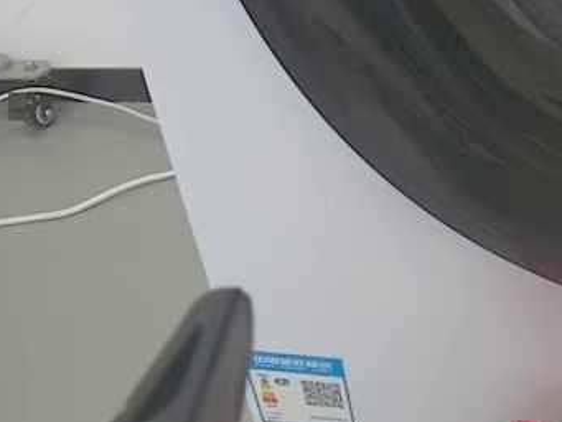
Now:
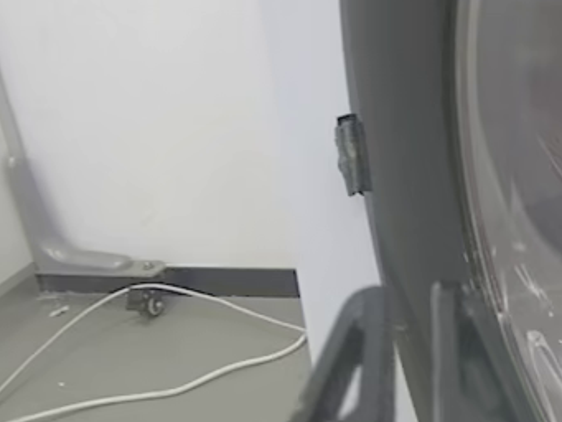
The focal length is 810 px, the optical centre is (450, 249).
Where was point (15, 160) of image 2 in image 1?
out of view
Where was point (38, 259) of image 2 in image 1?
out of view
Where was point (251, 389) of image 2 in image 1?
[155, 209]
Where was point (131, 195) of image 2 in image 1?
out of view
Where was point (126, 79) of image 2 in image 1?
out of view
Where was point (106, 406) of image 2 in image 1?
out of view
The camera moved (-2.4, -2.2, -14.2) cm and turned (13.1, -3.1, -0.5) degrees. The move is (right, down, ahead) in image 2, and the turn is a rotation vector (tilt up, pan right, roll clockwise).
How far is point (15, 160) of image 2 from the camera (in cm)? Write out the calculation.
Same point in image 1: out of view, so can't triangulate
Depth by eye ≈ 124.5 cm
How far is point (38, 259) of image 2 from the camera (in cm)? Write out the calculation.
Same point in image 1: out of view, so can't triangulate
Depth by eye ≈ 130.8 cm
